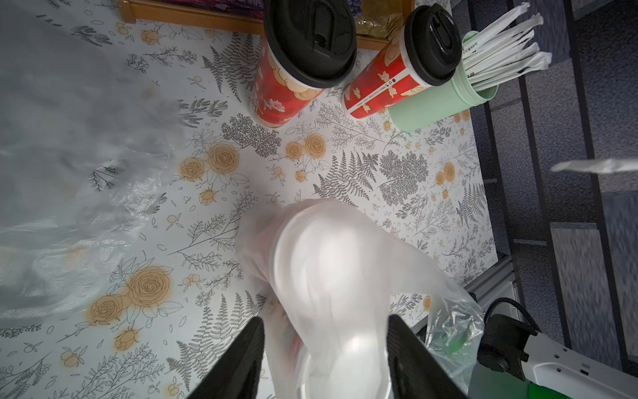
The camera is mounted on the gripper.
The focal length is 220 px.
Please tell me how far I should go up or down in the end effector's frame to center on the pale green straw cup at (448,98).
Up 2.3in

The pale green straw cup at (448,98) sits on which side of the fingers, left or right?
Right

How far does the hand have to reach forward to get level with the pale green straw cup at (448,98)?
Around 13.3in

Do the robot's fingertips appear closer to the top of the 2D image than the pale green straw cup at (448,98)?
No

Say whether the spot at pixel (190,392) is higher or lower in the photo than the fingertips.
Lower

